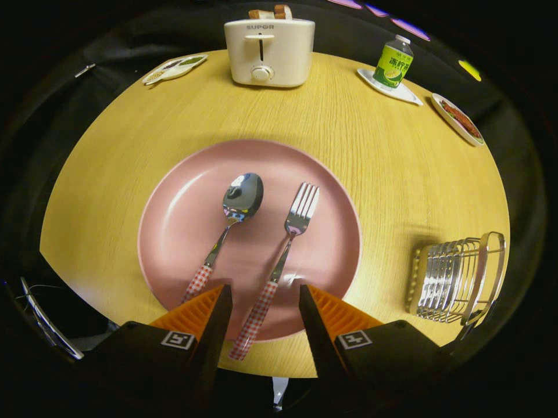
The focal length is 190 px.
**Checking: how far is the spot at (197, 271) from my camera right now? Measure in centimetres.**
14.7 cm

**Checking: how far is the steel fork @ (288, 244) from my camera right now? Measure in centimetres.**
16.4 cm

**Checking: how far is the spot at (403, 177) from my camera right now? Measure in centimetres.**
20.0 cm

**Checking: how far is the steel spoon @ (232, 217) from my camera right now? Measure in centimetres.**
16.8 cm

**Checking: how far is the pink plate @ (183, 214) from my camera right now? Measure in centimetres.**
16.8 cm

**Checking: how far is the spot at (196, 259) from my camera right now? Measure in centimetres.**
15.8 cm

